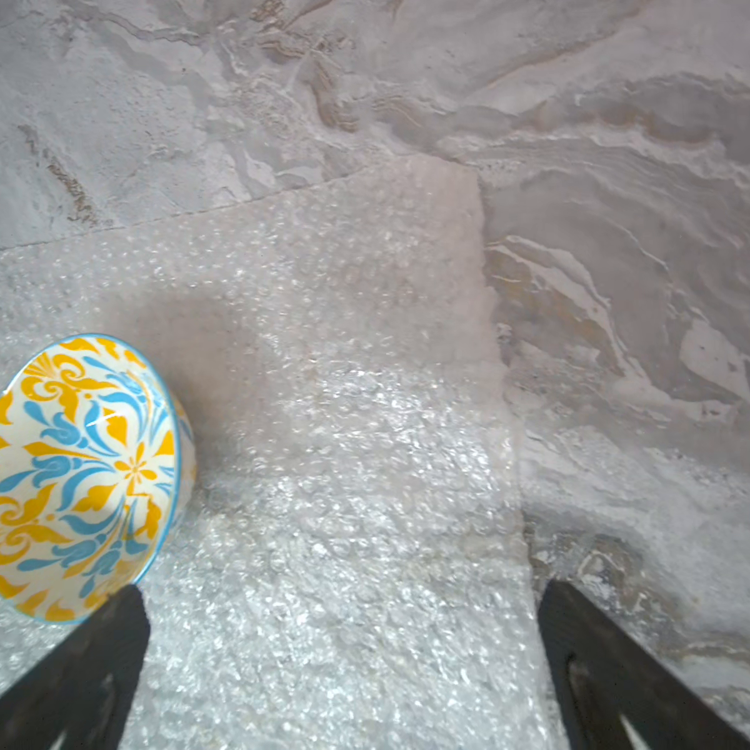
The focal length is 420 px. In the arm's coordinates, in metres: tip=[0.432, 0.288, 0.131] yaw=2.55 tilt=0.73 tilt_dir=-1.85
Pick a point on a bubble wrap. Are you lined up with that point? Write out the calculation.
Bubble wrap: pixel (338, 584)
Where the gripper would land, going straight down: (415, 538)
Offset right in the picture: about -0.038 m
Offset up in the picture: about -0.022 m
Picture right, in the arm's axes = (cos(yaw), sin(yaw)) = (cos(2.55), sin(2.55)) = (-0.830, 0.558)
Picture up, in the arm's axes = (-sin(yaw), cos(yaw)) = (-0.558, -0.830)
Move = offset right * picture right + offset up * picture up = -0.038 * (-0.830, 0.558) + (-0.022) * (-0.558, -0.830) = (0.044, -0.003) m
New position = tip + move = (0.432, 0.288) + (0.044, -0.003) = (0.476, 0.285) m
Length of the move = sqrt(0.044^2 + (-0.003)^2) = 0.044 m
Lined up (within 0.02 m)? 0.044 >= 0.02, so no
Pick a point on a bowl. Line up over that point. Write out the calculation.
Bowl: pixel (84, 464)
Where the gripper would land, going straight down: (415, 538)
Offset right in the picture: about -0.173 m
Offset up in the picture: about 0.032 m
Picture right, in the arm's axes = (cos(yaw), sin(yaw)) = (cos(2.55), sin(2.55)) = (-0.830, 0.558)
Picture up, in the arm's axes = (-sin(yaw), cos(yaw)) = (-0.558, -0.830)
Move = offset right * picture right + offset up * picture up = -0.173 * (-0.830, 0.558) + 0.032 * (-0.558, -0.830) = (0.126, -0.123) m
New position = tip + move = (0.432, 0.288) + (0.126, -0.123) = (0.558, 0.165) m
Length of the move = sqrt(0.126^2 + (-0.123)^2) = 0.176 m
Lined up before moving (within 0.02 m)? 0.176 >= 0.02, so no
